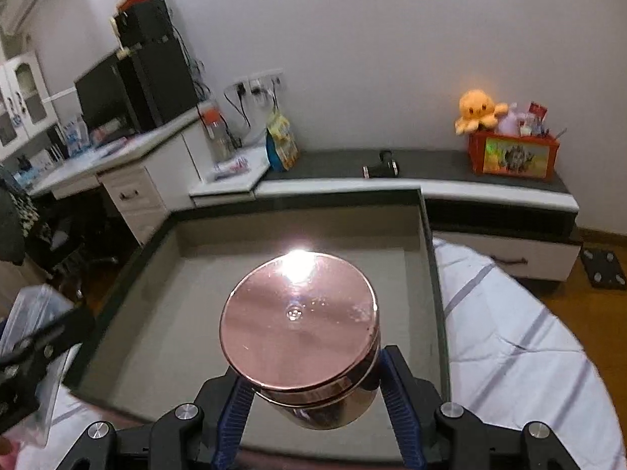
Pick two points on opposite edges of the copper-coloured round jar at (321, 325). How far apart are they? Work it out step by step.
Actual size: about 4.6 cm
Edge pixels: (258, 393), (366, 277)
Size in pixels = sqrt((366 - 258)^2 + (393 - 277)^2) = 158 px
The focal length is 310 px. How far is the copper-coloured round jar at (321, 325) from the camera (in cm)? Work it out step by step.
Depth = focal length * actual size / size in pixels = 310 * 4.6 / 158 = 9.0 cm
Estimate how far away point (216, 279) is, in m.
0.309
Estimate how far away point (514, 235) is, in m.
0.894
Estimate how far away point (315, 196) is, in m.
0.298
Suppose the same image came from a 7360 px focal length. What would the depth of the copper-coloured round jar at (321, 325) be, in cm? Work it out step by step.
Depth = focal length * actual size / size in pixels = 7360 * 4.6 / 158 = 214.3 cm
